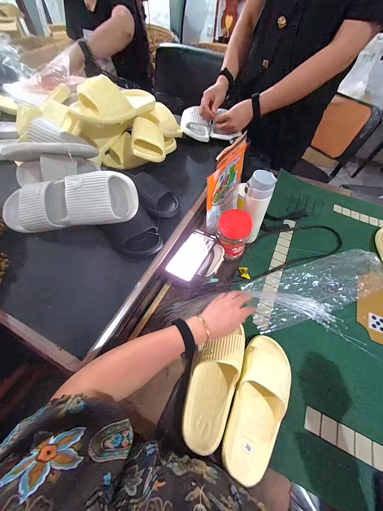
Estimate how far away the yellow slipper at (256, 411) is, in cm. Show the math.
Opposite edges: (276, 341), (240, 484)
True size across the view ≈ 29.1 cm
Size in pixels = √((276 - 240)² + (484 - 341)²) = 147 px
Focal length ≈ 190 px
Depth = focal length · true size / size in pixels = 190 · 29.1 / 147 = 37.6 cm
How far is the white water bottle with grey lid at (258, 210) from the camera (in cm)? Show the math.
Opposite edges: (270, 171), (246, 242)
True size across the view ≈ 20.5 cm
Size in pixels = √((270 - 246)² + (242 - 171)²) = 75 px
Depth = focal length · true size / size in pixels = 190 · 20.5 / 75 = 51.9 cm
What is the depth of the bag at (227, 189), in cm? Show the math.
Opposite edges: (245, 133), (212, 234)
True size across the view ≈ 30.7 cm
Size in pixels = √((245 - 212)² + (234 - 133)²) = 106 px
Depth = focal length · true size / size in pixels = 190 · 30.7 / 106 = 55.0 cm
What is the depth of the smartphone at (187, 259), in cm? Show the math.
Opposite edges: (207, 234), (174, 279)
True size across the view ≈ 14.8 cm
Size in pixels = √((207 - 174)² + (279 - 234)²) = 56 px
Depth = focal length · true size / size in pixels = 190 · 14.8 / 56 = 50.2 cm
